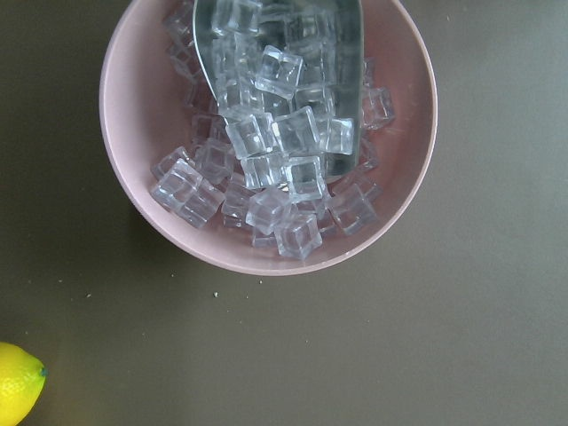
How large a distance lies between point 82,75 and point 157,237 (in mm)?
141

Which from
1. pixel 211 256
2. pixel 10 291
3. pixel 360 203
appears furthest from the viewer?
pixel 10 291

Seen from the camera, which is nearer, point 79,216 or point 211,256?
point 211,256

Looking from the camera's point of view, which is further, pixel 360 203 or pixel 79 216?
pixel 79 216

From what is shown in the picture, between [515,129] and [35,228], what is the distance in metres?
0.41

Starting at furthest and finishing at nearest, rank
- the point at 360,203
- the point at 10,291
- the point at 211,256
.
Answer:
the point at 10,291, the point at 360,203, the point at 211,256

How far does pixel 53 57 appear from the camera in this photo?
32.2 cm

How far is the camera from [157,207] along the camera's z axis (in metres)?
0.25

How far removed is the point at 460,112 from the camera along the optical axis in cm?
35.7

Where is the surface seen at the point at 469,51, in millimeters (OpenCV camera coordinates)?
(161, -140, 358)

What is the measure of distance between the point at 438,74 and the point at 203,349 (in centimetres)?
30.5

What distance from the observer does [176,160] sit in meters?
0.28

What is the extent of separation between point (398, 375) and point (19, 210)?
336mm

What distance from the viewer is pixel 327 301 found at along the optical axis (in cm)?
34.3

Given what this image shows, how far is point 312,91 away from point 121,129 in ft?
0.39

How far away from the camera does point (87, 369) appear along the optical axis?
323mm

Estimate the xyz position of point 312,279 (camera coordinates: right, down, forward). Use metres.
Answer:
(0.023, 0.056, 0.342)

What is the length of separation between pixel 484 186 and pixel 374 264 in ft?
0.39

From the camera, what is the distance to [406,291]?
0.35 metres

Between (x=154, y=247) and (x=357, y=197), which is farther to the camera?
(x=154, y=247)

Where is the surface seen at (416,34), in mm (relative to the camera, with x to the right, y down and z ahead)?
(81, -109, 252)

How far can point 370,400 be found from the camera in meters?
0.35

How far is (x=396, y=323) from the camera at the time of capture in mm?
349
